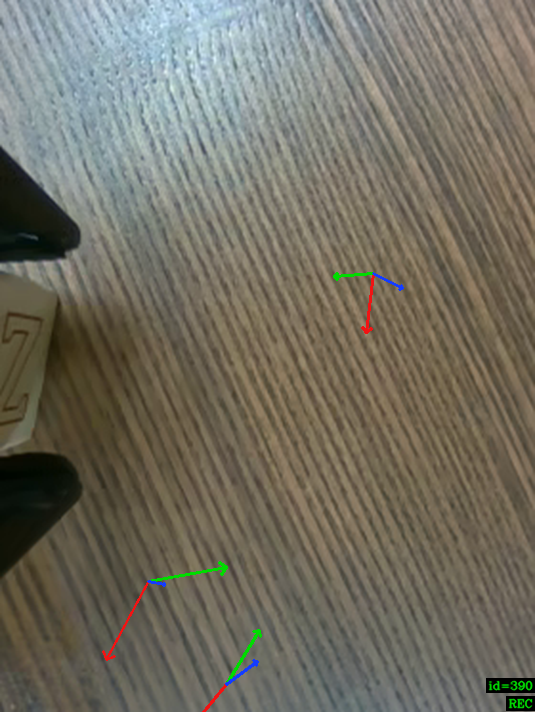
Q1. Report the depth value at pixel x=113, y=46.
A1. Approximately 12.0 cm.

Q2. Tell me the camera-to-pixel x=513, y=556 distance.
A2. Approximately 11.9 cm.

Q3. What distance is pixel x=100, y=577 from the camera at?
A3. Approximately 11.8 cm.

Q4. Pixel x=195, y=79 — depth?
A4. Approximately 12.0 cm.

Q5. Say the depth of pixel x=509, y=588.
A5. Approximately 11.9 cm.

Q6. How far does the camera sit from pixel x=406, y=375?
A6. Approximately 12.0 cm.

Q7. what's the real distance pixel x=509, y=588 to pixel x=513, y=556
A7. Approximately 0.6 cm.

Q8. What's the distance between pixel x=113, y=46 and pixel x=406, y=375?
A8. Approximately 8.5 cm.

